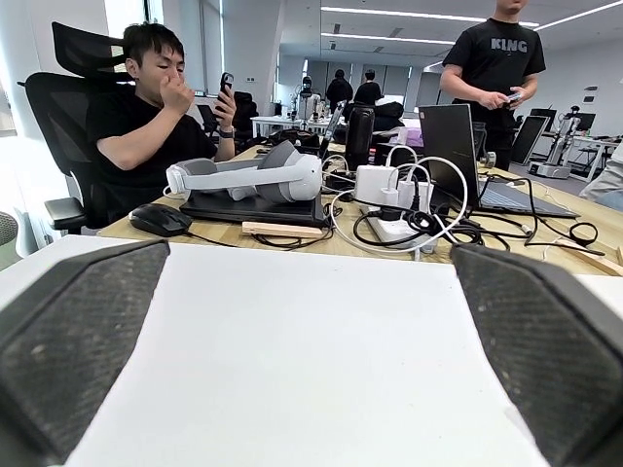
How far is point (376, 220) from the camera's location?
0.54 meters

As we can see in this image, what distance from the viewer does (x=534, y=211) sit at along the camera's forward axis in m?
0.69

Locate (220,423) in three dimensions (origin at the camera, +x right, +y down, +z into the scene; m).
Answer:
(-0.062, 0.126, 0.203)

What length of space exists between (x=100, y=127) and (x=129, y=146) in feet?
0.45

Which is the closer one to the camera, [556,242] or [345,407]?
[345,407]

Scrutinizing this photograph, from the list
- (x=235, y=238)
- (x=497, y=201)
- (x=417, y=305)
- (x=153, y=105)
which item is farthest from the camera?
(x=153, y=105)

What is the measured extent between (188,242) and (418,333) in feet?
1.16

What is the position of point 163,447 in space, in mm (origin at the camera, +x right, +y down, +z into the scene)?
(-93, 131, 188)

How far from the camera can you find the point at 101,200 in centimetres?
91.0

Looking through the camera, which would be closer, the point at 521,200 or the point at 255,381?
the point at 255,381

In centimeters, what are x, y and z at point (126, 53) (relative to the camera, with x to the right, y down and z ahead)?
(-57.9, -59.3, 92.6)

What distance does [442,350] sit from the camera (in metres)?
0.28

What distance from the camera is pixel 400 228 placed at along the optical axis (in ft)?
1.63

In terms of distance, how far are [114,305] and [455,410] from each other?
0.24 metres

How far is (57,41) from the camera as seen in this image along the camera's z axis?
86.0 centimetres

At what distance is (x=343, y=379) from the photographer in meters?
0.24

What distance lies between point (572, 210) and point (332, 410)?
2.935 ft

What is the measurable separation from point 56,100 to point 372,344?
3.752 ft

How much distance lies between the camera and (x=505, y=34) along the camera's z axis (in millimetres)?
1534

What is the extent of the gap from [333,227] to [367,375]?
0.33 metres

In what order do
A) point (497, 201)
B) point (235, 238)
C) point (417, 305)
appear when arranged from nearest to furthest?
point (417, 305), point (235, 238), point (497, 201)

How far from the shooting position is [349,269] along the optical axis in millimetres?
403
